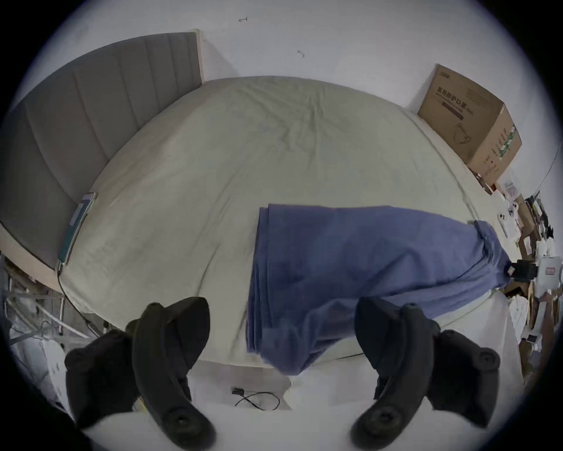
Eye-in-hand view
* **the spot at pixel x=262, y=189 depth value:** 22.6 cm.
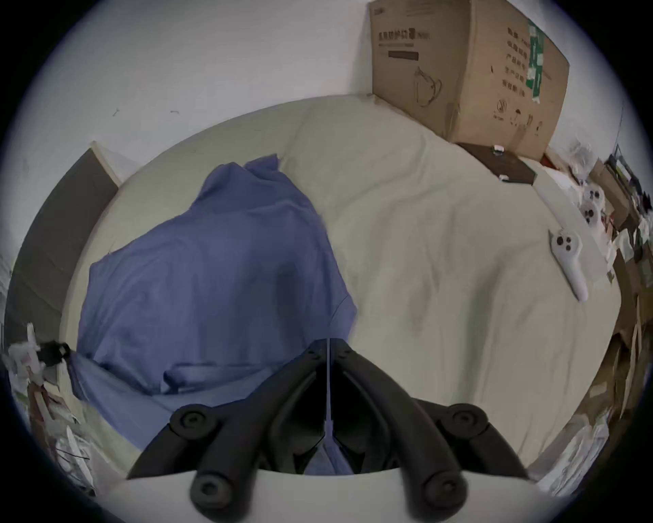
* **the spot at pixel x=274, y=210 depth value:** 23.3 cm.
